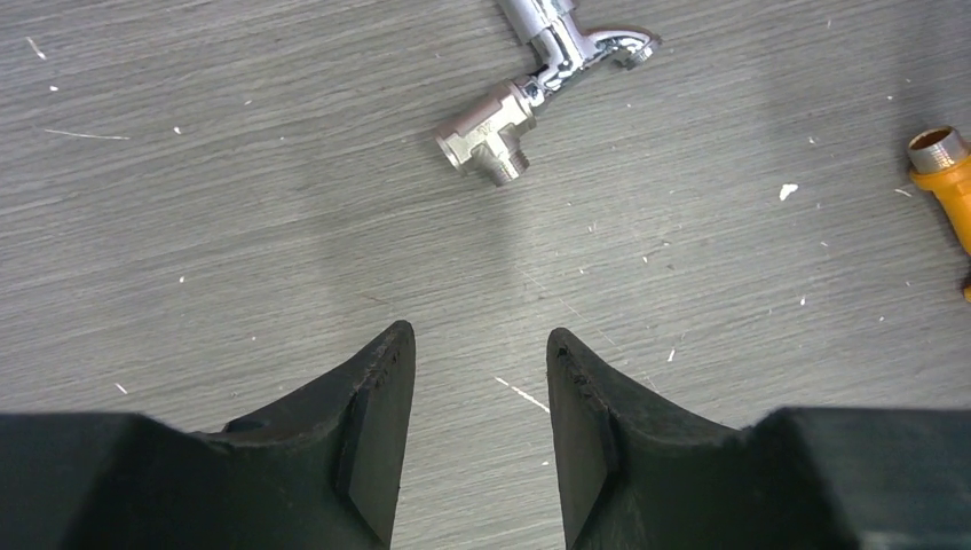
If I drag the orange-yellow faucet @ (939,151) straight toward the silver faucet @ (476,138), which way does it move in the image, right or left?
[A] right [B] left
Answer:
[B] left
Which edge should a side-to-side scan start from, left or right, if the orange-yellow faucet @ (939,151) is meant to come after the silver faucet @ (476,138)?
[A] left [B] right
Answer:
[A] left
